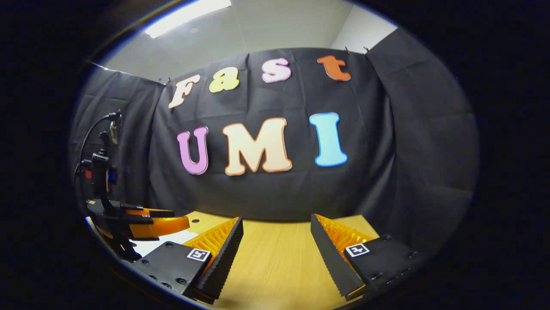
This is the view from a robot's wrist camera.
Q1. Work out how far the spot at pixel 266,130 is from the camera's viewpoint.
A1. 69.9 cm from the camera.

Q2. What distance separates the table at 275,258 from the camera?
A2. 40.6 cm from the camera.

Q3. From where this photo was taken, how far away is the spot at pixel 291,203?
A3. The camera is 69.7 cm from the spot at pixel 291,203.

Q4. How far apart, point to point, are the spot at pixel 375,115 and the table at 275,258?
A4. About 95.9 cm, straight-line.

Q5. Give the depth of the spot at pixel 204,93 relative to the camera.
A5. Around 75.6 cm.

